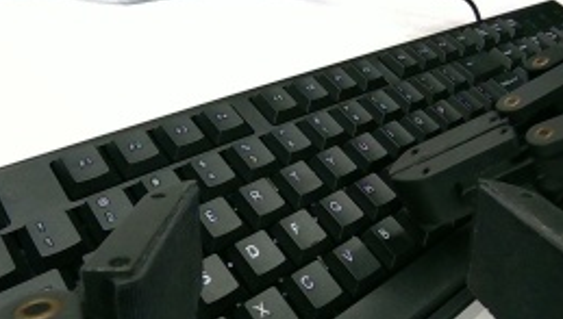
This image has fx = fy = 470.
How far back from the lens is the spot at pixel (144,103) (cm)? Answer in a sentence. Measured from the camera, the spot at pixel (144,103) is 22.7cm away.
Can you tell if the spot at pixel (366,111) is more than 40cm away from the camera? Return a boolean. False
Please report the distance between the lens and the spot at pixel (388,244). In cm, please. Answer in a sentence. Judging by eye, the spot at pixel (388,244) is 17.0cm from the camera.
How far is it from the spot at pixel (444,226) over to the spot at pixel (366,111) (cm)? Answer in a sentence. The segment joining the spot at pixel (444,226) and the spot at pixel (366,111) has a length of 6.5cm.
